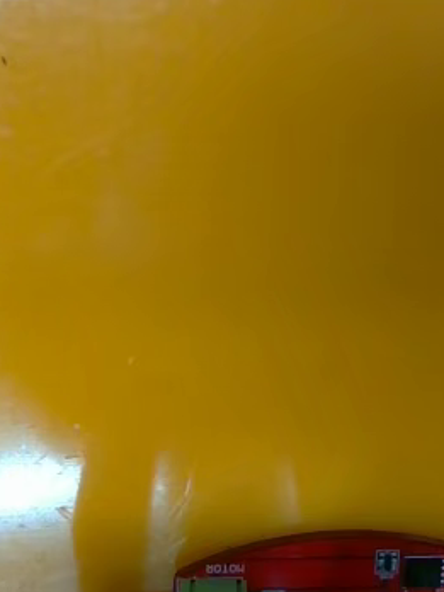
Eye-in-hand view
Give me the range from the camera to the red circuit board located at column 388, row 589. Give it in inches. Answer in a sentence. I'd estimate 4.1 in.
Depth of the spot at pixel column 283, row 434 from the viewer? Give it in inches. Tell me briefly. Estimated at 3.7 in.
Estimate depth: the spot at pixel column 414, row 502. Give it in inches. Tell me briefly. Roughly 3.9 in from the viewpoint.
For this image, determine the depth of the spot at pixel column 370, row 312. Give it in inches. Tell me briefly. Estimated at 3.4 in.
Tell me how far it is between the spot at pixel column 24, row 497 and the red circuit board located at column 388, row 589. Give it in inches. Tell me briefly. Estimated: 2.3 in.
